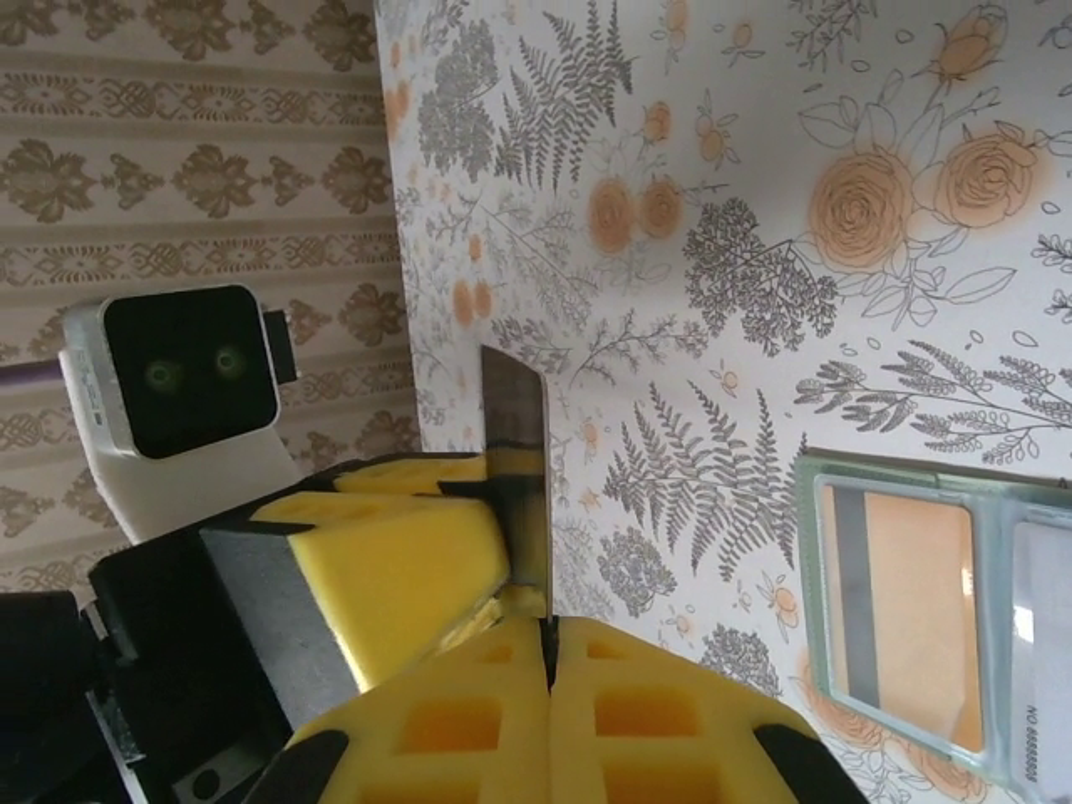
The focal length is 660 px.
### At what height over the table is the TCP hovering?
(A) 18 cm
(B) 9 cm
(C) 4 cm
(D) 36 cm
(A)

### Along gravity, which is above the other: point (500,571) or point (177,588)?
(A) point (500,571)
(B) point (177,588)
(B)

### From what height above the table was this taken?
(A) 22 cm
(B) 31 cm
(A)

